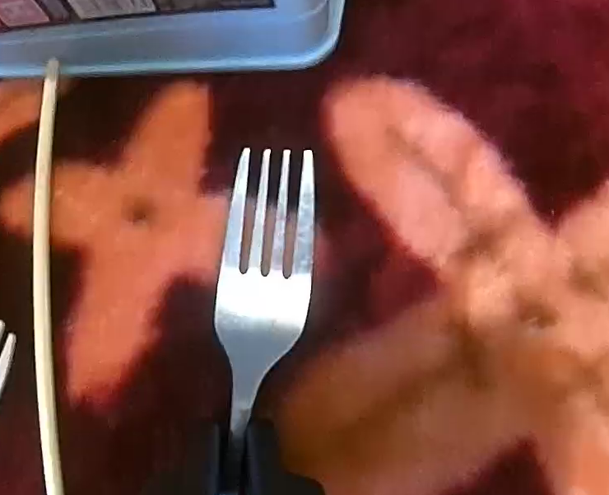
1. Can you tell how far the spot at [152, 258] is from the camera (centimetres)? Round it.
Its depth is about 14 cm.
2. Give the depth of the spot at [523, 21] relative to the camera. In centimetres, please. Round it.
Looks like 16 cm.
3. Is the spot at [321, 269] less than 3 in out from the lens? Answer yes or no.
no
